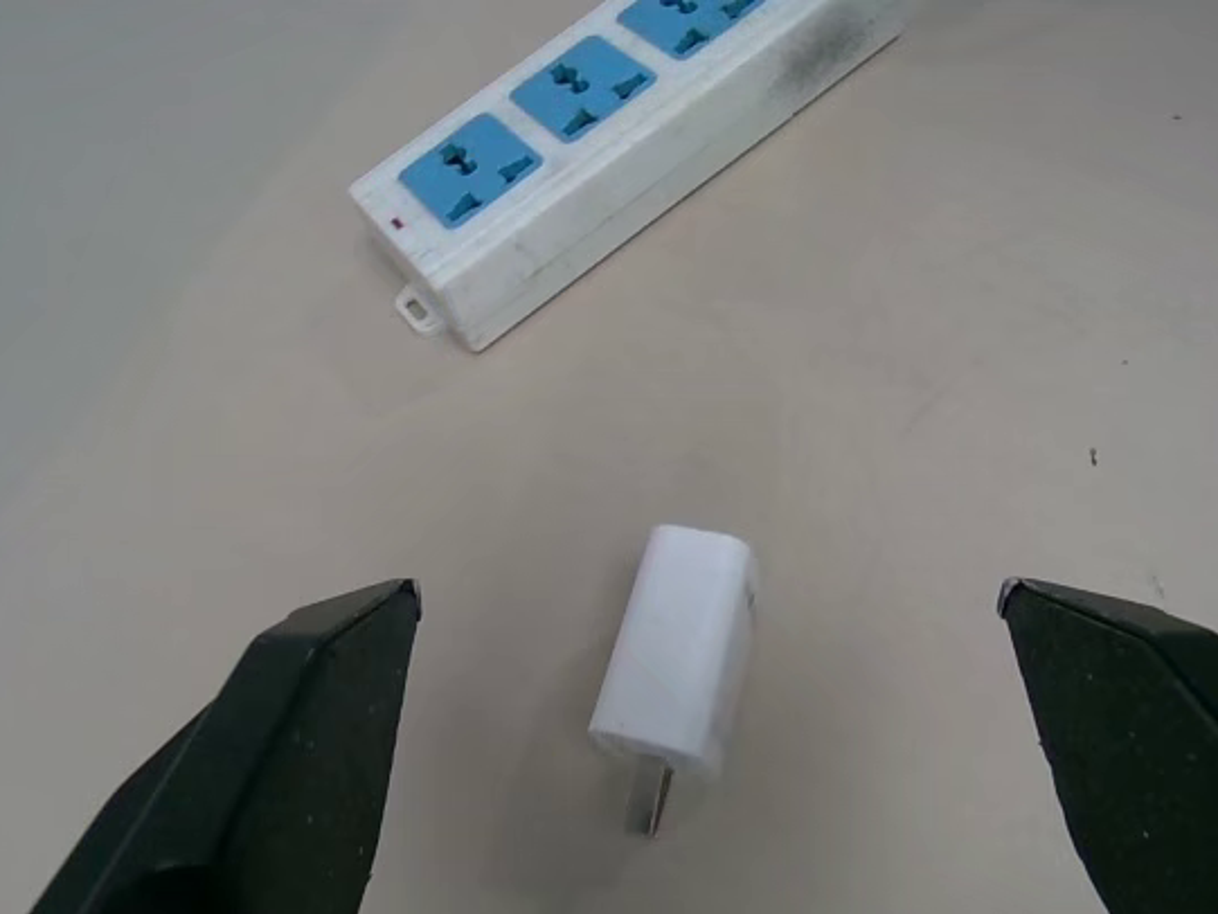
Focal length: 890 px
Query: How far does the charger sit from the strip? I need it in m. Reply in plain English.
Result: Roughly 0.149 m.
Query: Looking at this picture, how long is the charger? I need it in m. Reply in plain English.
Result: Approximately 0.066 m.
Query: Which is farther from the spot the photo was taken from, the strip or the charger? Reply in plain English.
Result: The strip is further.
